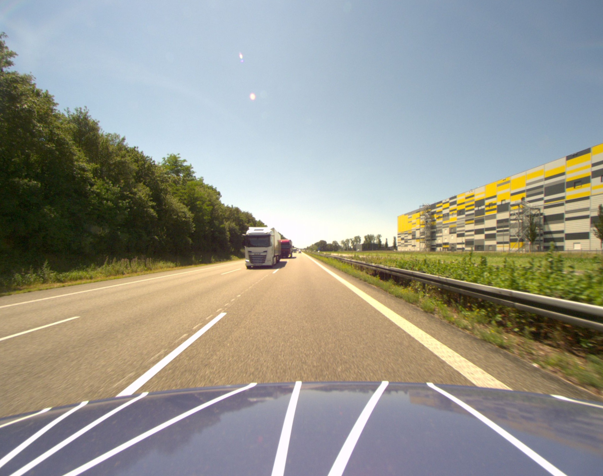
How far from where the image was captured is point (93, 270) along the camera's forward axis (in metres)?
19.1

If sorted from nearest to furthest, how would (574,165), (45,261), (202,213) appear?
(45,261) → (202,213) → (574,165)

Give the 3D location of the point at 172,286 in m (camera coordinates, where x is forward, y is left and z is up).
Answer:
(12.87, 6.61, -2.51)

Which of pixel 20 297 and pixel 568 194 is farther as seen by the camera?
pixel 568 194

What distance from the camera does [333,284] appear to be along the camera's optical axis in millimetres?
11759

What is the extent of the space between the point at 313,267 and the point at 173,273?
12.1 m

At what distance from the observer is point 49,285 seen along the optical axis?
13.7 metres

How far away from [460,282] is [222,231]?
5235cm

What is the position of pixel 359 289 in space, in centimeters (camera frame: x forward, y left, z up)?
(1010, -230, -207)

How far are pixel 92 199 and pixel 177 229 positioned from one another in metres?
14.4

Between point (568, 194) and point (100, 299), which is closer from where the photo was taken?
point (100, 299)

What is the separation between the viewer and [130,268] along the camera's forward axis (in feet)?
71.1

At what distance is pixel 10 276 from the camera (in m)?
13.7

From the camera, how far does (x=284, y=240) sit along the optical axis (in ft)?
172

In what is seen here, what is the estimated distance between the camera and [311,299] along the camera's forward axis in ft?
27.7

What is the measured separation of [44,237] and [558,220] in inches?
4425

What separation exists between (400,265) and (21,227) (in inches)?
872

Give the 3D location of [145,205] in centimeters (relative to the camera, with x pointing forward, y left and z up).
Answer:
(2882, 1757, 356)

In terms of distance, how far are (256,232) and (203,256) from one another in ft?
76.3

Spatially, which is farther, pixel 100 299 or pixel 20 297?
pixel 20 297

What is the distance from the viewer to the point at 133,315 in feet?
22.4

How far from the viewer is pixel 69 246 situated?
19.4 meters

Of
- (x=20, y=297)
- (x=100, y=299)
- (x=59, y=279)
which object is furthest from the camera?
(x=59, y=279)
